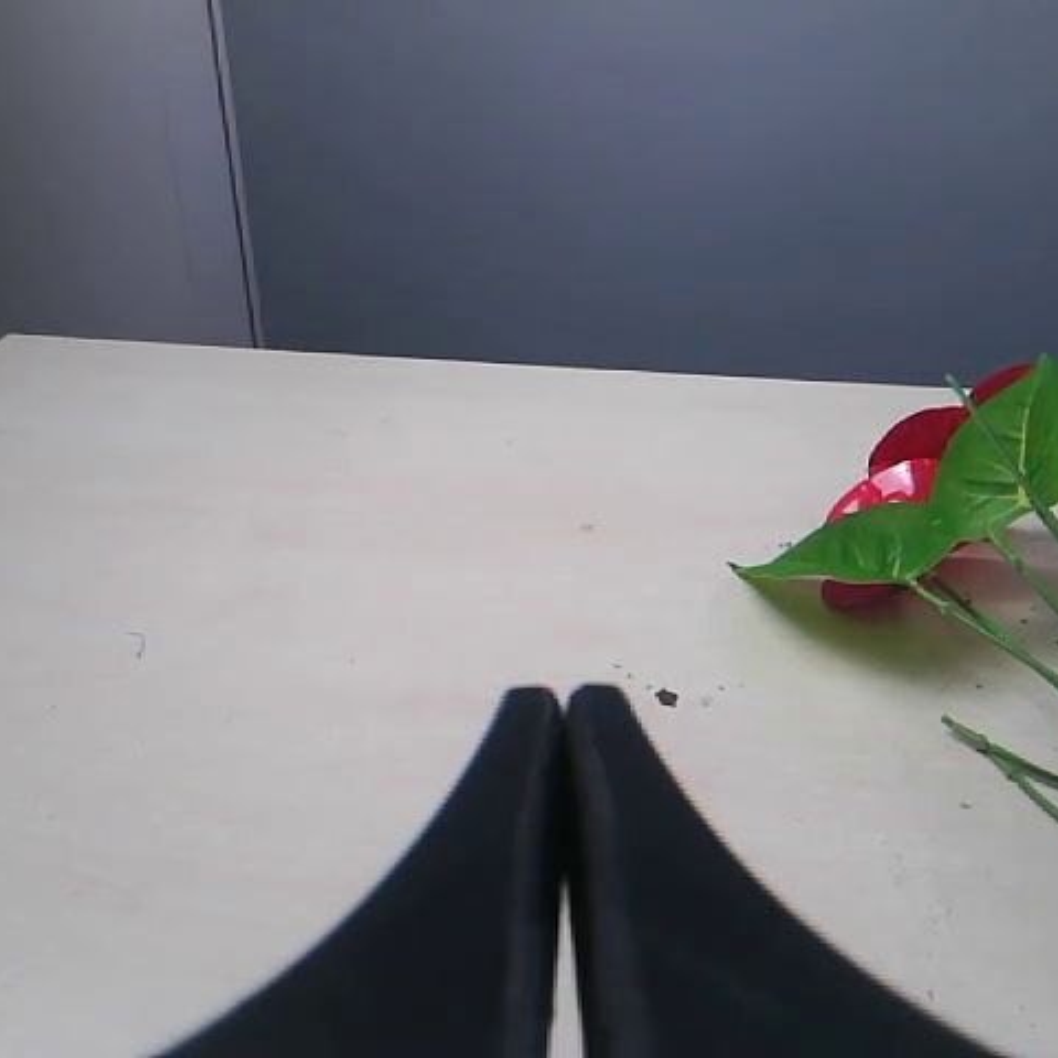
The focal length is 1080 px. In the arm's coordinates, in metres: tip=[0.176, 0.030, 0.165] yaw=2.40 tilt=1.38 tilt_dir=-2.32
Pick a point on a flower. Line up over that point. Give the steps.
Flower: at (902, 463)
Going straight down, the gripper lands: below the image
Error right in the image ≈ 0.163 m
Error up in the image ≈ 0.335 m
Image right, in the arm's axes = (cos(yaw), sin(yaw)) = (cos(2.40), sin(2.40)) = (-0.737, 0.675)
Image up, in the arm's axes = (-sin(yaw), cos(yaw)) = (-0.675, -0.737)
Move = error right × image right + error up × image up = 0.163 × (-0.737, 0.675) + 0.335 × (-0.675, -0.737) = (-0.346, -0.137) m
Goal = tip + move = (0.176, 0.030) + (-0.346, -0.137) = (-0.170, -0.107) m
Distance to move = √((-0.346)² + (-0.137)²) = 0.372 m
Lined up before moving (within 0.02 m)? 0.372 ≥ 0.02, so no
